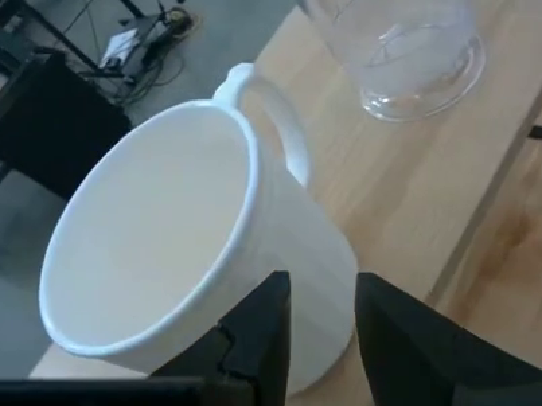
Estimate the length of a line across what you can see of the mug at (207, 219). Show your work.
Physical size ≈ 10.4 cm
Endpoints: (70, 201), (346, 239)
Apparent size = √((346 − 70)² + (239 − 201)²) = 279 px
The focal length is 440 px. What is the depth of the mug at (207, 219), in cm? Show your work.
Distance = focal length × physical size / apparent size = 440 × 10.4 / 279 = 16.4 cm
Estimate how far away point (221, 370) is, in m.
0.060
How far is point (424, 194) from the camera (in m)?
0.195
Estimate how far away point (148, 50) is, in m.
2.557
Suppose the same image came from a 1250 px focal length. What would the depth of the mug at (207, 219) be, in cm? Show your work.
Distance = focal length × physical size / apparent size = 1250 × 10.4 / 279 = 46.6 cm
